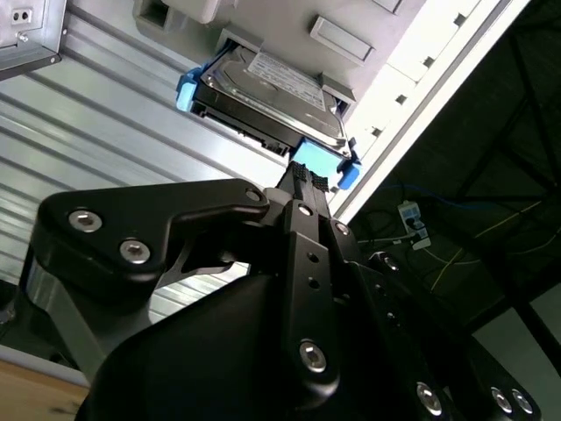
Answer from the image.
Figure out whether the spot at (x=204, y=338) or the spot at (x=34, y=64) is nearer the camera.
Looking at the spot at (x=34, y=64) and the spot at (x=204, y=338), what sits nearer the lens is the spot at (x=204, y=338).
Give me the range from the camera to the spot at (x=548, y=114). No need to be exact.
From the viewpoint of this photo, the spot at (x=548, y=114) is 1132 millimetres away.
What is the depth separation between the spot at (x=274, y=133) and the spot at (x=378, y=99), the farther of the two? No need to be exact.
Relative to the spot at (x=274, y=133), the spot at (x=378, y=99) is further back by 139 millimetres.
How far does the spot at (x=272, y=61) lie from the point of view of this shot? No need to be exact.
Relative to the camera, the spot at (x=272, y=61) sits at a depth of 290 millimetres.
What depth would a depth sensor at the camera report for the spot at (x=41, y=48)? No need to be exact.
The camera is separated from the spot at (x=41, y=48) by 315 millimetres.
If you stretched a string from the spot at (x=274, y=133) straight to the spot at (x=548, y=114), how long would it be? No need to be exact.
From the spot at (x=274, y=133) to the spot at (x=548, y=114) it is 1312 millimetres.
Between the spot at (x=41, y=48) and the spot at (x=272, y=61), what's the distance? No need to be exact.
Between the spot at (x=41, y=48) and the spot at (x=272, y=61), the distance is 215 millimetres.
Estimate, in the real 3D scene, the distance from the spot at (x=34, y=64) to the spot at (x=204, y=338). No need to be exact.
The spot at (x=34, y=64) and the spot at (x=204, y=338) sit about 343 millimetres from each other.
